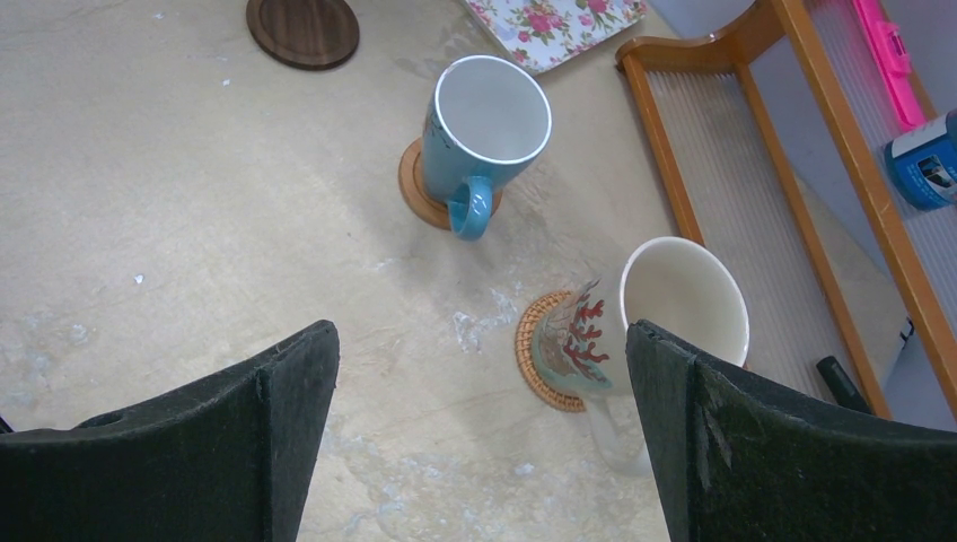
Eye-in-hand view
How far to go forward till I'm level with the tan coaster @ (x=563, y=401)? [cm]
Approx. 8.6 centimetres.

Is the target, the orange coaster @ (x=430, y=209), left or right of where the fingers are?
Left, judging by the image.

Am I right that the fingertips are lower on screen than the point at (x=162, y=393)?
No.

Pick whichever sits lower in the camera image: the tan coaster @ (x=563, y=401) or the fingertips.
The tan coaster @ (x=563, y=401) is lower in the camera image.

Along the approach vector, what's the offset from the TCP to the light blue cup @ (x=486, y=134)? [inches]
It's 9.1 inches.

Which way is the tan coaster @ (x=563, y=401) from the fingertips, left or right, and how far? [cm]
6.2 centimetres to the right to line up with the tan coaster @ (x=563, y=401).

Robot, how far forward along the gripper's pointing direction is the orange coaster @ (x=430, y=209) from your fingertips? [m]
The orange coaster @ (x=430, y=209): 0.210 metres.

